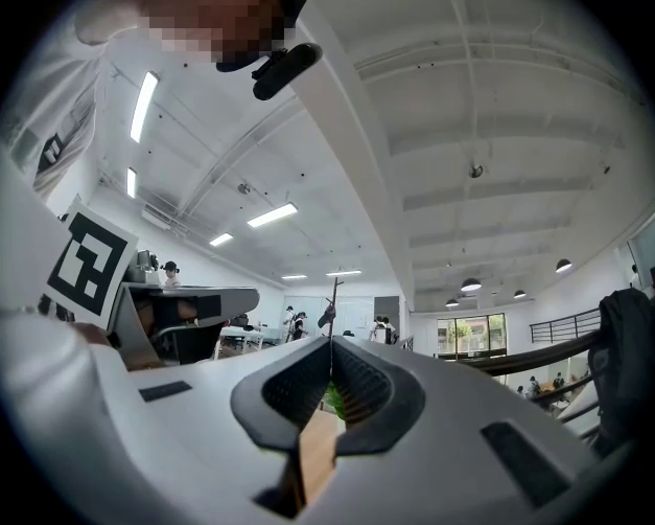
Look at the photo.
What's the 3D distance the point at (x=397, y=155) to the point at (x=446, y=230)? Answer in a sentence.
The 3D distance between the point at (x=397, y=155) and the point at (x=446, y=230) comes to 2.71 m.
The point at (x=446, y=230) — depth? Answer in a sentence.
The distance from the camera to the point at (x=446, y=230) is 3.61 m.
Depth reading at the point at (x=397, y=155)? Answer in a sentence.
The range from the camera to the point at (x=397, y=155) is 2.09 m.
Tell me the distance from the camera to the point at (x=250, y=145). Answer in a sentence.
Along the camera's viewing axis, the point at (x=250, y=145) is 2.06 m out.
Range to the point at (x=231, y=173)? Answer in a sentence.
From where the picture was taken, the point at (x=231, y=173) is about 2.78 m away.
Need depth of the point at (x=229, y=258) from the camera. Answer in a sentence.
The camera is separated from the point at (x=229, y=258) by 5.61 m.
In terms of distance from the camera, does the point at (x=474, y=212) exceed the point at (x=345, y=323)? (Y/N)
N.
